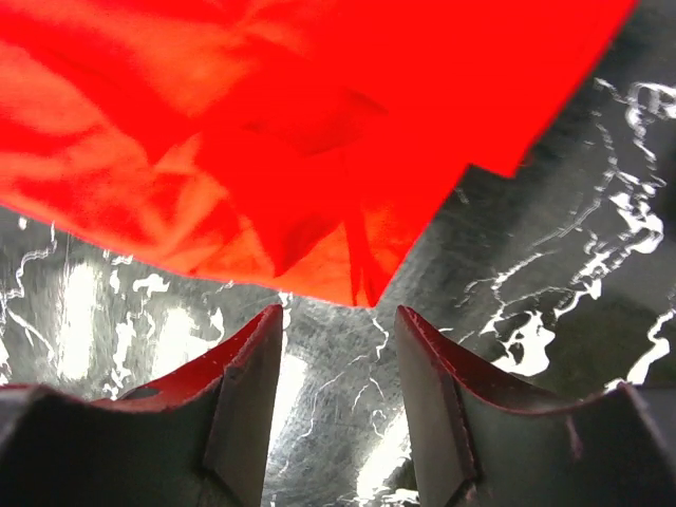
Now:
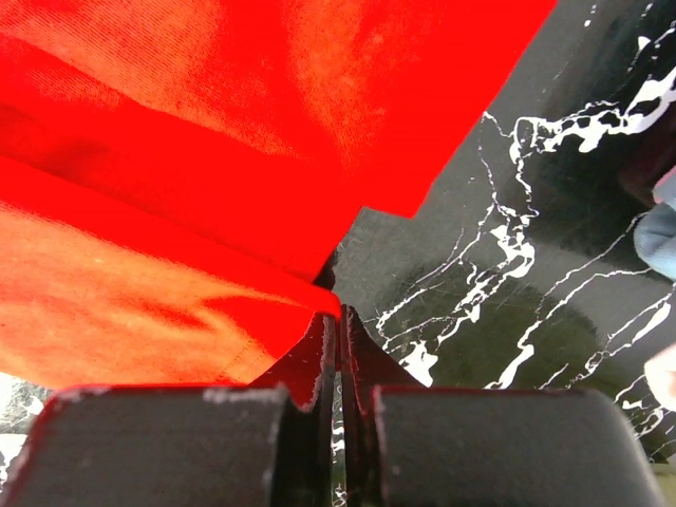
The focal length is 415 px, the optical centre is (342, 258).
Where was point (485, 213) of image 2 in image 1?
[603, 179]
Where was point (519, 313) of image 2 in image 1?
[647, 296]
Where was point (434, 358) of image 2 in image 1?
[551, 335]
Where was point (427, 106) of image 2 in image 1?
[544, 73]
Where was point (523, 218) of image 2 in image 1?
[647, 186]
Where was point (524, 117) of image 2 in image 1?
[644, 84]
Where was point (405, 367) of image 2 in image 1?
[519, 339]
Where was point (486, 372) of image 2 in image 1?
[609, 364]
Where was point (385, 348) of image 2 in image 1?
[500, 313]
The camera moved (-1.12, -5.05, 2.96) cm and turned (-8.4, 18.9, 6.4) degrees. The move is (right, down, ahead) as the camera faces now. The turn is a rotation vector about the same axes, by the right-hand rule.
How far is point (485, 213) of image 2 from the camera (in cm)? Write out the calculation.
Same point in image 1: (603, 179)
Lens distortion: small
Corrected for the turn = (603, 179) rotated by (8.4, -18.9, -6.4) degrees = (434, 109)
Shift in y = 109 − 213 = -104 px
Pixels from centre = 109 − 258 = -149 px
Depth = (focal length × move down − pixels from centre × move ahead) ÷ shift = (415 × (-5.05) − (-149) × 2.96) ÷ (-104) = (-2095.75 − (-441.04)) ÷ (-104) = -1654.71 ÷ (-104) = 15.9 cm
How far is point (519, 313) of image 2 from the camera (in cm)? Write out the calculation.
Same point in image 1: (647, 296)
Lens distortion: small
Corrected for the turn = (647, 296) rotated by (8.4, -18.9, -6.4) degrees = (471, 211)
Shift in y = 211 − 313 = -102 px
Pixels from centre = 211 − 258 = -47 px
Depth = (focal length × move down − pixels from centre × move ahead) ÷ shift = (415 × (-5.05) − (-47) × 2.96) ÷ (-102) = (-2095.75 − (-139.12)) ÷ (-102) = -1956.63 ÷ (-102) = 19.2 cm
